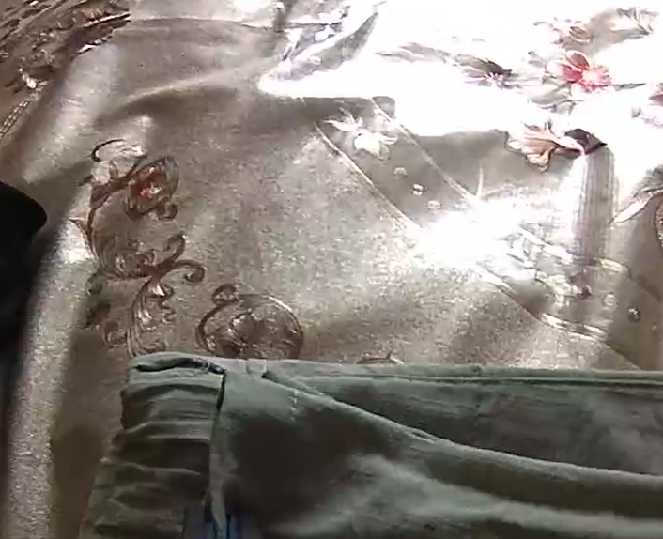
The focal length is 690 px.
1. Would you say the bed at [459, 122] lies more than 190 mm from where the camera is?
Yes.
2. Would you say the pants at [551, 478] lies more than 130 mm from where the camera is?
Yes.
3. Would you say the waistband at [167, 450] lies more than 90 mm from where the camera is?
Yes.
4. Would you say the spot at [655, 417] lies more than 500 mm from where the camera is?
No.
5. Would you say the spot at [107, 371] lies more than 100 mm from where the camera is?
Yes.
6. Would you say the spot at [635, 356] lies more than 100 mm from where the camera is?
Yes.
